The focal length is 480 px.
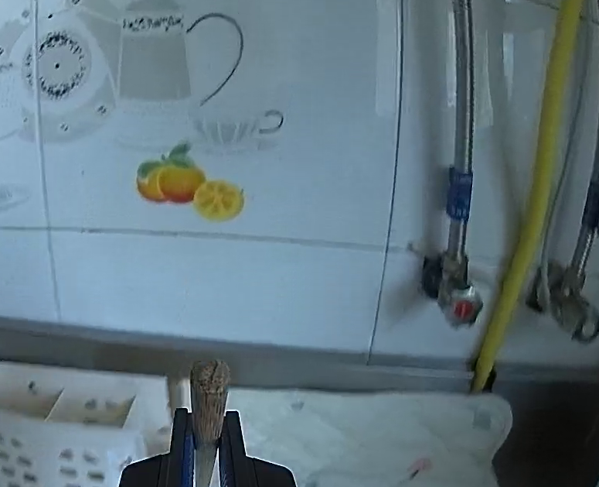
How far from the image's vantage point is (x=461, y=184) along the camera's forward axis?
0.38 metres

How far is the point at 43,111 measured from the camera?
0.39 m

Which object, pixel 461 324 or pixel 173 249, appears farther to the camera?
pixel 173 249

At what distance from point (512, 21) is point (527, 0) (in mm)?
29

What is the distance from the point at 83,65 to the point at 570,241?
1.561ft

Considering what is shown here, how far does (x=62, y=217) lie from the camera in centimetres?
42.7

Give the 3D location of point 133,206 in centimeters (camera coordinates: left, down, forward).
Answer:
(15.3, -3.7, 42.4)

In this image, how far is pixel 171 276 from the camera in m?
0.45

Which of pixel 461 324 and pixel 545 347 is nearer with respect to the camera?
pixel 461 324

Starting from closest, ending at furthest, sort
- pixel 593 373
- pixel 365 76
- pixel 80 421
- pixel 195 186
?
1. pixel 80 421
2. pixel 365 76
3. pixel 195 186
4. pixel 593 373

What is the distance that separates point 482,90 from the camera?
0.39m

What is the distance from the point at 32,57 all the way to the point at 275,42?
227mm

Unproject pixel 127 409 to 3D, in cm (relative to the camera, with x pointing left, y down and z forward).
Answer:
(13.5, 13.2, 34.4)

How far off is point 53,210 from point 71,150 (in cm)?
6.6

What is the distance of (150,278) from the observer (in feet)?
1.46

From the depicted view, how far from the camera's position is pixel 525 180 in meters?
0.41

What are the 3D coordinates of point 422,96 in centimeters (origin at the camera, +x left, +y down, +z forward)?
(-11.0, -12.8, 39.3)

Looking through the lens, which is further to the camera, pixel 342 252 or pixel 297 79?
pixel 342 252

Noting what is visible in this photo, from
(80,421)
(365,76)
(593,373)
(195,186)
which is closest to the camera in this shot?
(80,421)

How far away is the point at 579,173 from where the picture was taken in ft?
1.24

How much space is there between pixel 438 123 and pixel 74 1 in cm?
34.1

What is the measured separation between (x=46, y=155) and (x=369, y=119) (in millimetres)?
301

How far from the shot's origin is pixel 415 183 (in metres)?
0.42
